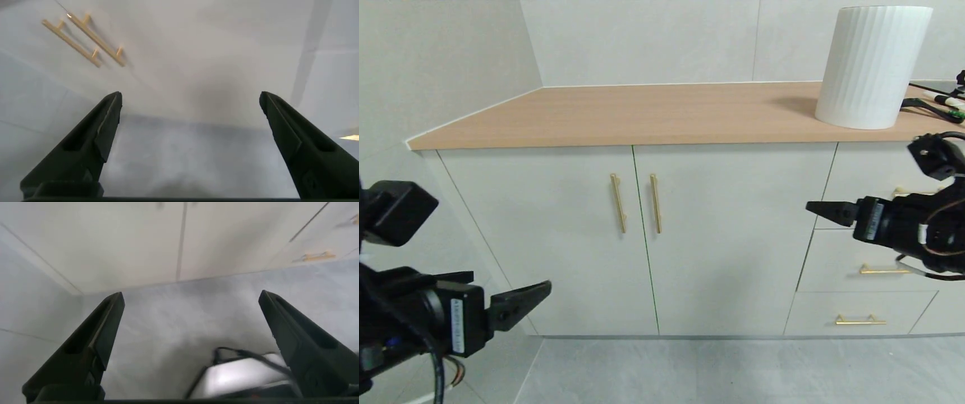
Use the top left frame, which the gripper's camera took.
From the viewpoint of this photo, the surface at 7,143 is 67.0 centimetres away.
From where the picture was taken, the surface at 137,149 is about 102.4 centimetres away.
Judging by eye, the door handles located at 95,37 are 39.0 centimetres from the camera.
From the viewpoint of this photo, the surface at 327,87 is 36.5 centimetres away.
The surface at 234,76 has a depth from the camera of 41.0 centimetres.
The z-distance from the camera to the surface at 208,27 is 29.9 centimetres.
The surface at 138,94 sits 65.4 centimetres from the camera.
The distance from the surface at 234,76 to the door handles located at 95,37 is 31.7 centimetres.
